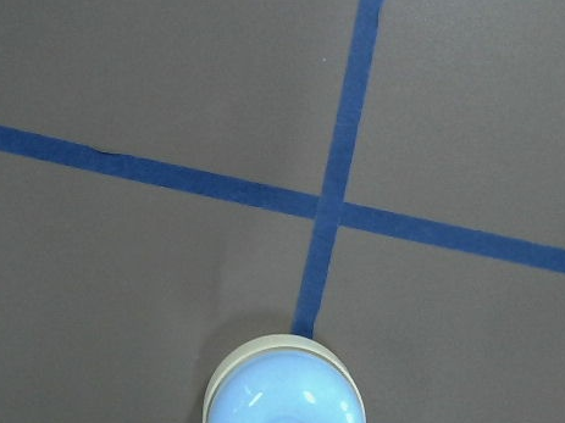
Question: Estimate how far from the lens the bell at (259, 402) is. Reply in plain English.
Answer: 202 mm, roughly.

Question: distance camera the surface at (264, 293)
Reply in plain English.
Answer: The camera is 232 mm from the surface at (264, 293).

Question: Give me the direct distance from the surface at (542, 113) to the surface at (539, 150). Reply in plain English.
Answer: It's about 15 mm.

Question: How far does the camera sit from the surface at (237, 135)? Reply in plain English.
Answer: 229 mm or so.

Question: What's the distance from my viewpoint to the surface at (539, 150)? Reply in plain English.
Answer: Looks like 241 mm.

